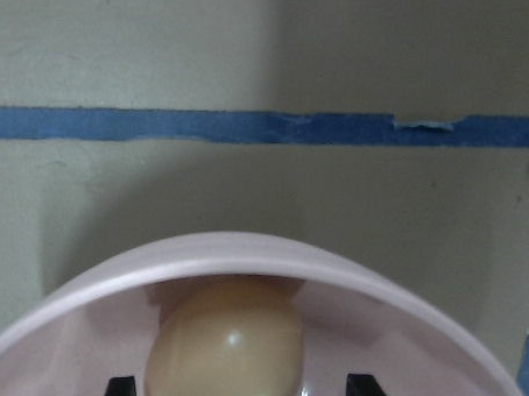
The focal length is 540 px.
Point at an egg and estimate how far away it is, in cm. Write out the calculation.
Location: (224, 367)
Edges: (147, 363), (302, 363)
Apparent size = 302 - 147 = 155 px
True size ≈ 4.6 cm
Depth = focal length · true size / apparent size = 540 · 4.6 / 155 = 16.0 cm
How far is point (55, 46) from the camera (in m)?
0.159
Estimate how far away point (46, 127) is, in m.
0.167
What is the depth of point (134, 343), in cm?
18.1
